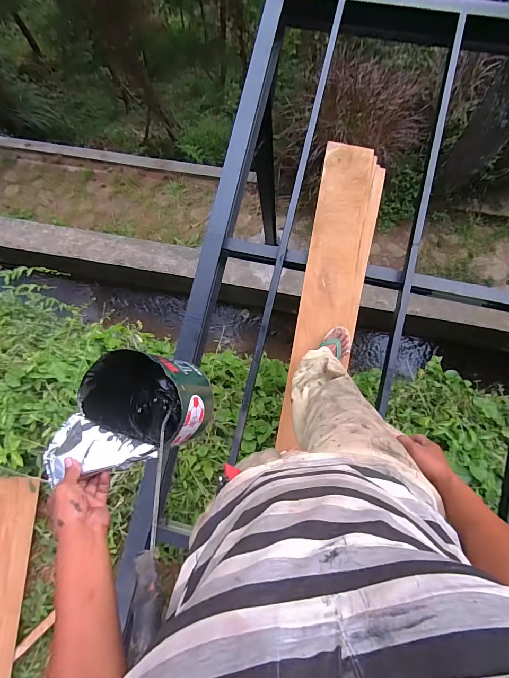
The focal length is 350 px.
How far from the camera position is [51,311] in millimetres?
2480

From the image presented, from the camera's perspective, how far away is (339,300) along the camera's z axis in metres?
1.368

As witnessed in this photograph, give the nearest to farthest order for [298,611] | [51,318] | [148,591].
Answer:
1. [298,611]
2. [148,591]
3. [51,318]

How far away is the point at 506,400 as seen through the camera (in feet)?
7.206

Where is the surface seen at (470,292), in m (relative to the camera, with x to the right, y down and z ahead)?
(0.877, -0.188, 1.429)

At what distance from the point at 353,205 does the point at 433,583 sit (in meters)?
1.407

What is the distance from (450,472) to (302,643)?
1.607ft

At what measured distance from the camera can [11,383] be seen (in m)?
1.654

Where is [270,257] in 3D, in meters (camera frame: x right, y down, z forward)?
(0.065, -0.341, 1.464)

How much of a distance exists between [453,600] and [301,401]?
796 mm

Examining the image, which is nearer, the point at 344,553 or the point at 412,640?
the point at 412,640

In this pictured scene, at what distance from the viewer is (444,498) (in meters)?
0.557

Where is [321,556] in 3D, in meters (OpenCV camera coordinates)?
(0.049, 0.160, 0.259)

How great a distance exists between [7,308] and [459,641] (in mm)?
2694

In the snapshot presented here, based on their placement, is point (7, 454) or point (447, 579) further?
point (7, 454)

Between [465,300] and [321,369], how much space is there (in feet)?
2.713

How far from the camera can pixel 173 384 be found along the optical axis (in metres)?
0.597

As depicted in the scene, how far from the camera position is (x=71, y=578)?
432 mm

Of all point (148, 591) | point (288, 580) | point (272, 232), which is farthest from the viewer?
point (272, 232)

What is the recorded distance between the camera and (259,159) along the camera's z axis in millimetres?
2174

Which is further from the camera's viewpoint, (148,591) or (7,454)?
(7,454)

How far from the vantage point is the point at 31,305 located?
239.3 cm

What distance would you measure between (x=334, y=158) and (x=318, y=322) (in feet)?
2.212
